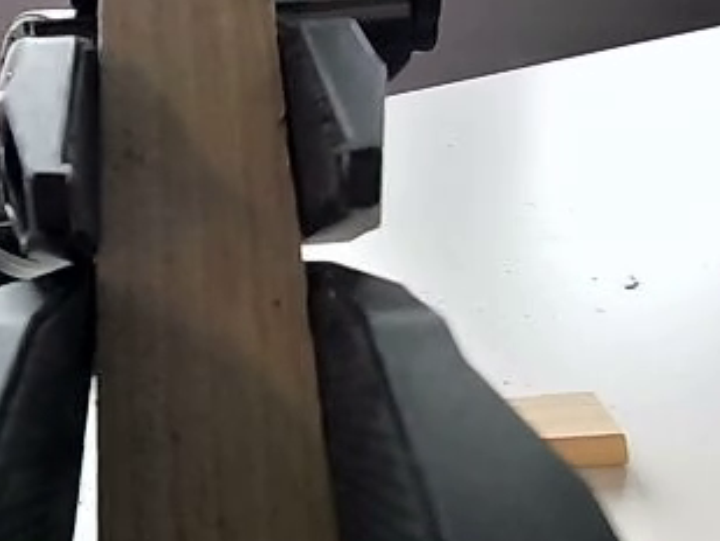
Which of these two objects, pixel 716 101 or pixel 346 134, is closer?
pixel 346 134

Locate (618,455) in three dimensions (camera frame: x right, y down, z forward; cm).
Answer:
(12.3, 9.0, 37.8)

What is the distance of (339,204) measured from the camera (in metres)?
0.097

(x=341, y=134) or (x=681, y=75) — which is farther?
(x=681, y=75)

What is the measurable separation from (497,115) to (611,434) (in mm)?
455

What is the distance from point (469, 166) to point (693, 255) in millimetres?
214

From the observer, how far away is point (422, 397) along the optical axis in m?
0.071

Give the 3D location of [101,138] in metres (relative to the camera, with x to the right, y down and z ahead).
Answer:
(-0.038, -0.020, 0.100)

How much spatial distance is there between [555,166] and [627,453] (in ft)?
1.064

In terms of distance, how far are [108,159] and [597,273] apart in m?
0.454

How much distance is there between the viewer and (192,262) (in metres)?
0.095

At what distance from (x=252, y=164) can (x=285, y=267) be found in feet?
0.055

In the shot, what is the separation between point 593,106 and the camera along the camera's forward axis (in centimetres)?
74.5

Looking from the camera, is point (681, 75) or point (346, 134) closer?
point (346, 134)

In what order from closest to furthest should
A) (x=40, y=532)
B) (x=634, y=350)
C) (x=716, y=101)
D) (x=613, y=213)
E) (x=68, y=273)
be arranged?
(x=40, y=532), (x=68, y=273), (x=634, y=350), (x=613, y=213), (x=716, y=101)

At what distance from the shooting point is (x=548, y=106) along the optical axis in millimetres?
761

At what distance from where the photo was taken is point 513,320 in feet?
1.572

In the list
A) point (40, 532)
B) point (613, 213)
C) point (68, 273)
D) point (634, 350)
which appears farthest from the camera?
point (613, 213)

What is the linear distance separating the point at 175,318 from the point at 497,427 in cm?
4.4

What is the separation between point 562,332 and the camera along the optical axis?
46.5 centimetres

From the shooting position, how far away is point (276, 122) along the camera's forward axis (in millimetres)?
105

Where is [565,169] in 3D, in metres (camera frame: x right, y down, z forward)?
(0.171, -0.087, 0.643)

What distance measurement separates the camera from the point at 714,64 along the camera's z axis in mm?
786
